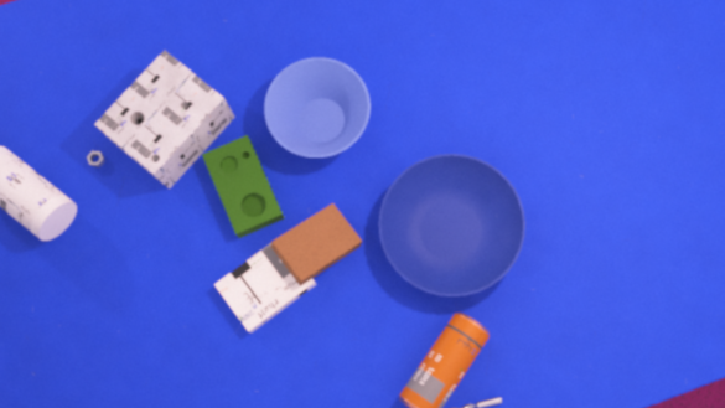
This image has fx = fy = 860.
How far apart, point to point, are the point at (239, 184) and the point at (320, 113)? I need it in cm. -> 15 centimeters
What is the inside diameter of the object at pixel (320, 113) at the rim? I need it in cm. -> 13 centimeters
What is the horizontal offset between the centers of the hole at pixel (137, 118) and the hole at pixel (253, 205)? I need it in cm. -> 18 centimeters
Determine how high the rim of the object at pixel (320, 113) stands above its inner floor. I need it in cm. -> 5 centimeters
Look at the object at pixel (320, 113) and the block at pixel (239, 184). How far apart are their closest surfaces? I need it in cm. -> 4 centimeters
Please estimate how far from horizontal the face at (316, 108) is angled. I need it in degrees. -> 0°
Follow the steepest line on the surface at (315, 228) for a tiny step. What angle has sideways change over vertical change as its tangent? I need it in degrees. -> 76°
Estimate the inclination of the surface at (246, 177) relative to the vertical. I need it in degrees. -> 90°
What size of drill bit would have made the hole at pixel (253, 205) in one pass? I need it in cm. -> 3 centimeters
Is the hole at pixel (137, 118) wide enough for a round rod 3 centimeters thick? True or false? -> False
